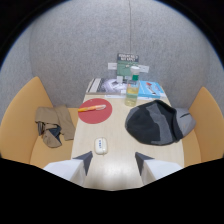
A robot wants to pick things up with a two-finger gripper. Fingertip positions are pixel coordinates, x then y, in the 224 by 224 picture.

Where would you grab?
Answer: [[92, 147], [110, 145]]

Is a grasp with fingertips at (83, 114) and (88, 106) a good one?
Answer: Yes

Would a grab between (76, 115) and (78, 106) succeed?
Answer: No

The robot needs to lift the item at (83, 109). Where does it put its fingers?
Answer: [[85, 115], [87, 106]]

